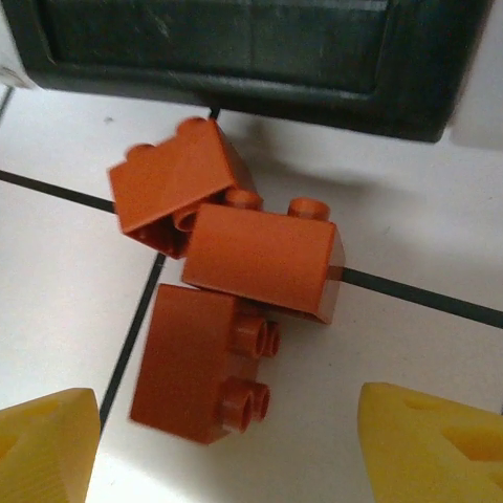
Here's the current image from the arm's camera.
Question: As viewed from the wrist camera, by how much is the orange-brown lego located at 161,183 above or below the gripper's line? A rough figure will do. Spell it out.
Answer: forty-three millimetres up

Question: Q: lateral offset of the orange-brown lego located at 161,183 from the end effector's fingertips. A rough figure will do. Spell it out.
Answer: sixteen millimetres left

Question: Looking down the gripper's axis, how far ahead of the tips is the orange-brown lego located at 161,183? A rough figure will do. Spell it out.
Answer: thirty-one millimetres

